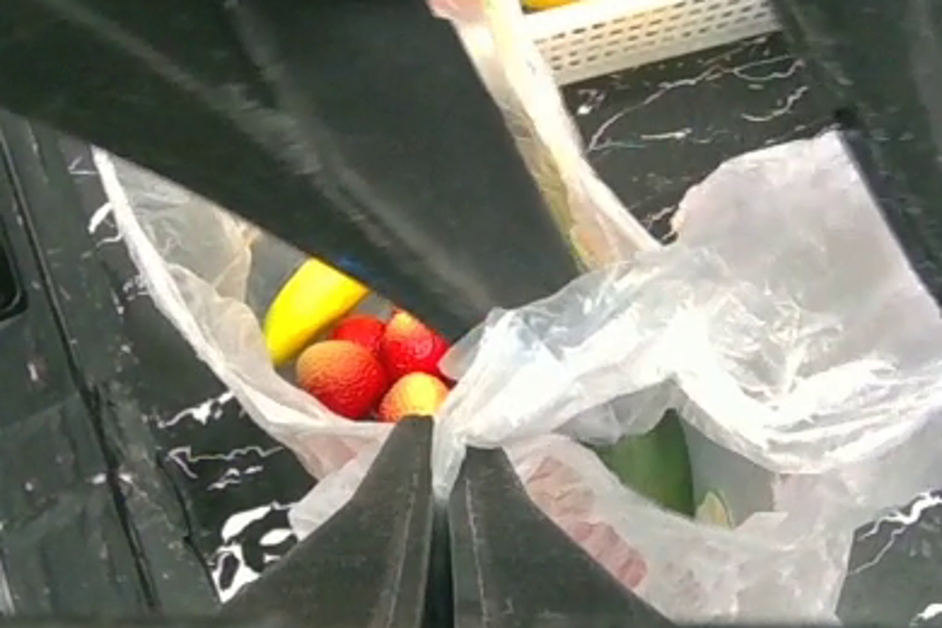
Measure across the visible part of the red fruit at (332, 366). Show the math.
Physical span: about 4.0 cm
Endpoints: (309, 348), (375, 401)
Apparent span = sqrt((375 - 309)^2 + (401 - 348)^2) = 85 px
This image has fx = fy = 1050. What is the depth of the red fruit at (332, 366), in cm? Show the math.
Distance = focal length * physical span / apparent span = 1050 * 4.0 / 85 = 49.4 cm
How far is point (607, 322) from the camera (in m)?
0.130
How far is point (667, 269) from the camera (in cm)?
13.3
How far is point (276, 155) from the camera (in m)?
0.111
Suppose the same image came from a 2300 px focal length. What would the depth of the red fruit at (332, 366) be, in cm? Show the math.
Distance = focal length * physical span / apparent span = 2300 * 4.0 / 85 = 108.2 cm
